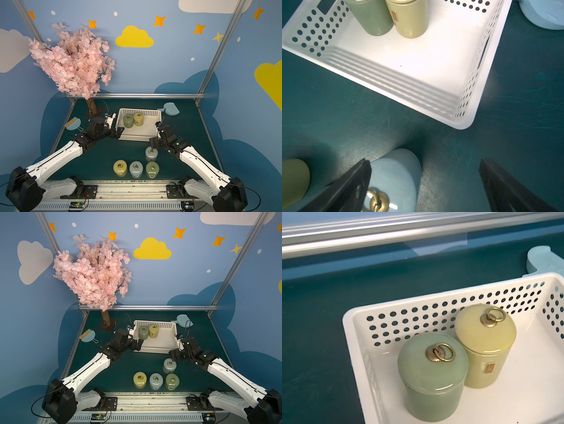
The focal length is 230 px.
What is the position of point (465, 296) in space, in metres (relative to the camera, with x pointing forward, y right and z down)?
(0.342, 0.063, -0.027)

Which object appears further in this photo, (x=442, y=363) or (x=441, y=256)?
(x=441, y=256)

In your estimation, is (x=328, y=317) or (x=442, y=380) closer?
(x=442, y=380)

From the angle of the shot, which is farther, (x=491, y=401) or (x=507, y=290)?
(x=507, y=290)

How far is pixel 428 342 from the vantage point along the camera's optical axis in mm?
262

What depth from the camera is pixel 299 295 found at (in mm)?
448

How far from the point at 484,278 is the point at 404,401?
0.29m

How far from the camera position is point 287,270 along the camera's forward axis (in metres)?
0.47

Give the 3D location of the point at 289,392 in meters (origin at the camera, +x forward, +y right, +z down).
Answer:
(0.327, -0.168, 0.094)

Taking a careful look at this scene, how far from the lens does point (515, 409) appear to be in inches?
11.48

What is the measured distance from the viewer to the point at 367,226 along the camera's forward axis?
0.44 metres

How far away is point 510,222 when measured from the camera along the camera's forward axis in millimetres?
507

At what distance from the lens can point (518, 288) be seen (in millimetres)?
362

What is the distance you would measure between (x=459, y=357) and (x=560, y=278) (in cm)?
23.5

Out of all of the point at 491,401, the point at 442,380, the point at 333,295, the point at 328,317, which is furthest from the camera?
the point at 333,295

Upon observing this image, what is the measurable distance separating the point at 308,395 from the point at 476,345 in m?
0.23

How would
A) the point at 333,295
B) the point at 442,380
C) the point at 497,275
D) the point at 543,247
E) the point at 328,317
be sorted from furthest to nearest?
the point at 543,247
the point at 497,275
the point at 333,295
the point at 328,317
the point at 442,380

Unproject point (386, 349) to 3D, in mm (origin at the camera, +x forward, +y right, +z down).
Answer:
(358, -52, 46)

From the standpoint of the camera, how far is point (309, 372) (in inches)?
13.62

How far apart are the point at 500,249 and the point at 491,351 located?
365mm

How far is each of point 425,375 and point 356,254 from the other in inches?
12.53

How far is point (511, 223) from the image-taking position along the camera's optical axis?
507mm
